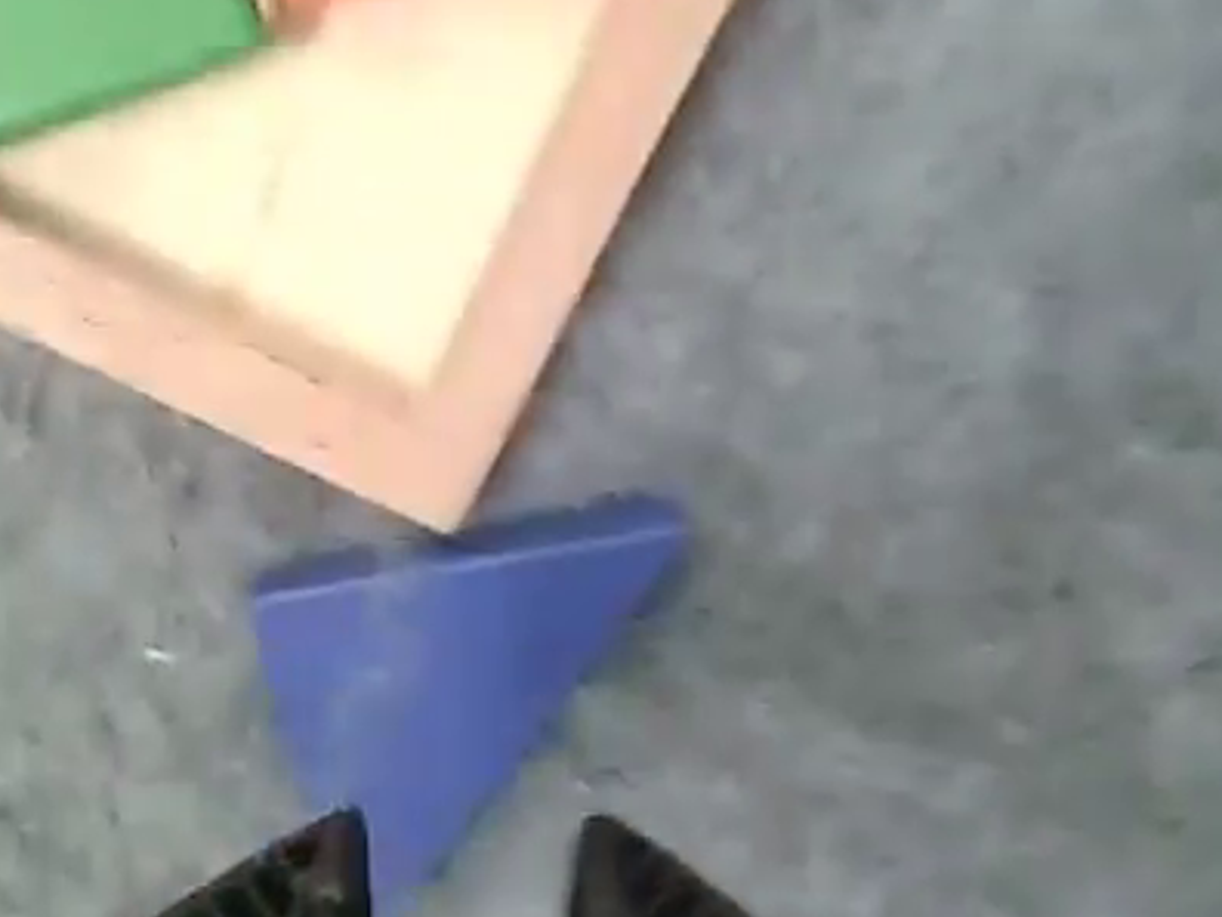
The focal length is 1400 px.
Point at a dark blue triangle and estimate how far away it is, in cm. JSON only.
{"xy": [445, 656], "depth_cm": 15.4}
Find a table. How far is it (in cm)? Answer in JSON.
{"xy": [1072, 514], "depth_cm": 15.5}
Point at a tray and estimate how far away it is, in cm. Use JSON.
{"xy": [575, 251], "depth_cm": 13.6}
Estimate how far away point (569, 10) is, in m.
0.13
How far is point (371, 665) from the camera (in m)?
0.15
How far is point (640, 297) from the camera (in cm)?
14.6
